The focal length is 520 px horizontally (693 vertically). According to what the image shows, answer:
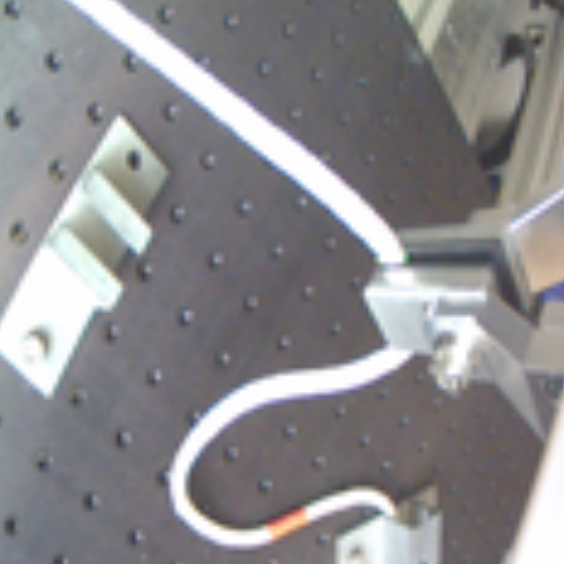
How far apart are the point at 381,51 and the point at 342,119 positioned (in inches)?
1.94

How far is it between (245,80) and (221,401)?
117mm

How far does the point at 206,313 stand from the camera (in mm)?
235

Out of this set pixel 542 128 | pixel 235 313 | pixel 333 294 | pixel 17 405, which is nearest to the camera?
pixel 17 405

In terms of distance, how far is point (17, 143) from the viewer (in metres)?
0.185

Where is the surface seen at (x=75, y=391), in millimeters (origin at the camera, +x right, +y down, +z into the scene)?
(-85, 34, 199)

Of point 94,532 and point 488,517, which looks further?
point 488,517

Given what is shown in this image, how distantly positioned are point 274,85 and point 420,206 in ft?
0.396

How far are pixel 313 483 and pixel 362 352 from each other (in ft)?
0.206

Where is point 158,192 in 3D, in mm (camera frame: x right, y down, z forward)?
(-54, -30, 221)

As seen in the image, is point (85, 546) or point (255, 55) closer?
point (85, 546)

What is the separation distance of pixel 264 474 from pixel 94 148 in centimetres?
14.3

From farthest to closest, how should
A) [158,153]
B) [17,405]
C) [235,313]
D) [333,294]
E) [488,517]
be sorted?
[488,517] > [333,294] > [235,313] > [158,153] > [17,405]

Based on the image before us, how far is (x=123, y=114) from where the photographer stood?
21.1 centimetres

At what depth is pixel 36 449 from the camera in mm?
188

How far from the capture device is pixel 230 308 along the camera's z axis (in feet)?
0.795

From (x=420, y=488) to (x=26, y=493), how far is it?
0.802 ft

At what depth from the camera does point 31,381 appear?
18.7 cm

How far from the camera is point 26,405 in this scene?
18.7 cm

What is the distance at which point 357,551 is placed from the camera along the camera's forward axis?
29.1 cm

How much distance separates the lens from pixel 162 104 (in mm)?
222

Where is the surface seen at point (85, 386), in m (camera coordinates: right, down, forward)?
(-0.081, 0.032, 0.201)

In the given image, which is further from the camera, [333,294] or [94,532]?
[333,294]
